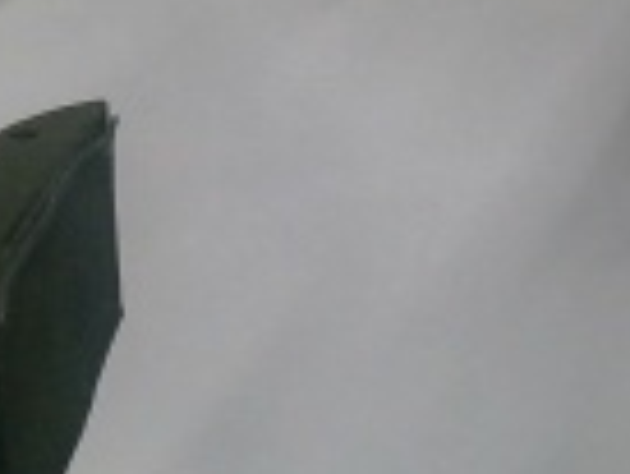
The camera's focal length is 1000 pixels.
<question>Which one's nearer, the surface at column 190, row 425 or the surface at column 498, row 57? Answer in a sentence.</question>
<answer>I'd say the surface at column 190, row 425.</answer>
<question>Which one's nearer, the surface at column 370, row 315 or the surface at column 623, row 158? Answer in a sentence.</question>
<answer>I'd say the surface at column 370, row 315.</answer>
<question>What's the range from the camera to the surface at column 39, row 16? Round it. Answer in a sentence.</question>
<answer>The camera is 23 cm from the surface at column 39, row 16.</answer>
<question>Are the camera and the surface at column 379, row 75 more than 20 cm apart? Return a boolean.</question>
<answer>true</answer>
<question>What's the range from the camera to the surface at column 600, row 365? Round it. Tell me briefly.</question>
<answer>Close to 24 cm.</answer>
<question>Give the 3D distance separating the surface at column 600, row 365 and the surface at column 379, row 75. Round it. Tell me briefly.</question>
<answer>Around 9 cm, point to point.</answer>
